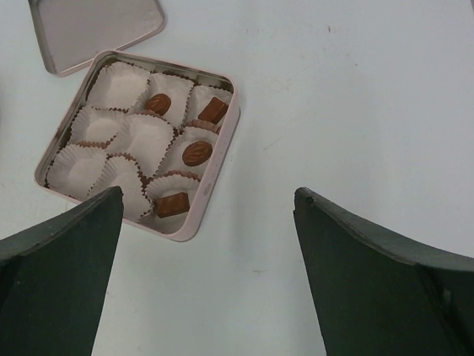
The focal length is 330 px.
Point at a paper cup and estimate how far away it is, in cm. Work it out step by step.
Position in the image: (77, 167)
Endpoints: (63, 194), (86, 148)
Size in the image = sqrt((86 - 63)^2 + (194 - 148)^2) = 51 px
Physical size: about 6.1 cm
Depth = focal length * physical size / size in the image = 330 * 6.1 / 51 = 39.5 cm
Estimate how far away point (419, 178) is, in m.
0.34
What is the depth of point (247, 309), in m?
0.33
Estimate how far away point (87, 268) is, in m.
0.11
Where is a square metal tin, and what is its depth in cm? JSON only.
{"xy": [99, 7], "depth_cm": 49.7}
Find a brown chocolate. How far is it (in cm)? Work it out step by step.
Position in the image: (216, 110)
Endpoints: (206, 121), (222, 101)
Size in the image = sqrt((222 - 206)^2 + (121 - 101)^2) = 26 px
Physical size: about 3.0 cm
Depth = focal length * physical size / size in the image = 330 * 3.0 / 26 = 38.1 cm
